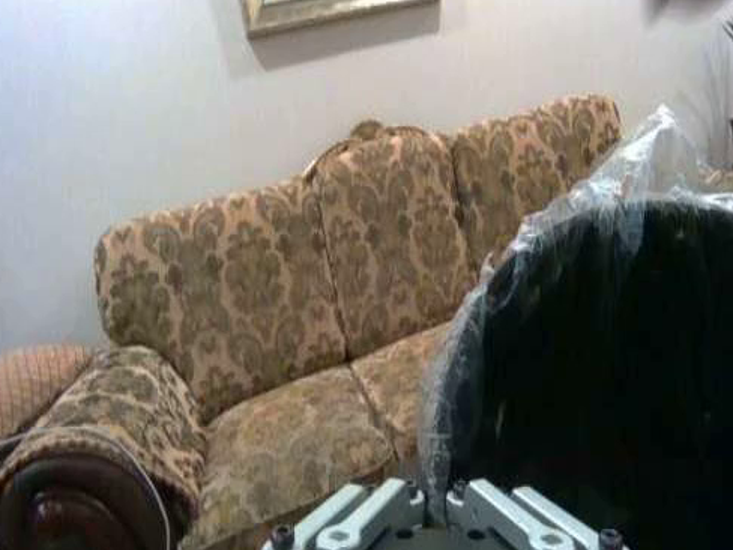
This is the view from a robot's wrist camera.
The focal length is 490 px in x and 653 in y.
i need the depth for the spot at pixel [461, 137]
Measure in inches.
74in
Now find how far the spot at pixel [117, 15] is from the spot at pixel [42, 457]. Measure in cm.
126cm
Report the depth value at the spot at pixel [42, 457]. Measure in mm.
1042mm
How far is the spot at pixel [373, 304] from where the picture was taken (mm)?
1750mm
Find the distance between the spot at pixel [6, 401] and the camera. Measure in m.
1.40m
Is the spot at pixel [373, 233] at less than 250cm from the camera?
yep
